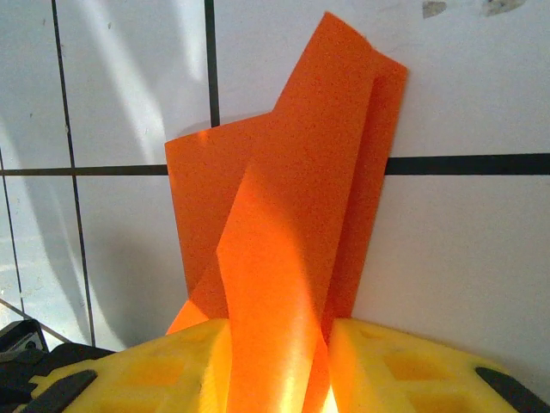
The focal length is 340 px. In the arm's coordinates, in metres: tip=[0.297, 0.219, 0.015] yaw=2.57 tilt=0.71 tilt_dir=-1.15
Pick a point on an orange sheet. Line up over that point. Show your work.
Orange sheet: at (276, 189)
Going straight down, the gripper lands at: (282, 335)
Error right in the picture ≈ -0.001 m
Error up in the picture ≈ 0.040 m
Picture right, in the arm's axes = (cos(yaw), sin(yaw)) = (cos(2.57), sin(2.57)) = (-0.841, 0.541)
Picture up, in the arm's axes = (-sin(yaw), cos(yaw)) = (-0.541, -0.841)
Move = error right * picture right + error up * picture up = -0.001 * (-0.841, 0.541) + 0.040 * (-0.541, -0.841) = (-0.021, -0.034) m
Goal = tip + move = (0.297, 0.219) + (-0.021, -0.034) = (0.276, 0.185) m
Distance to move = sqrt((-0.021)^2 + (-0.034)^2) = 0.040 m
Already lined up (within 0.02 m)? 0.040 >= 0.02, so no
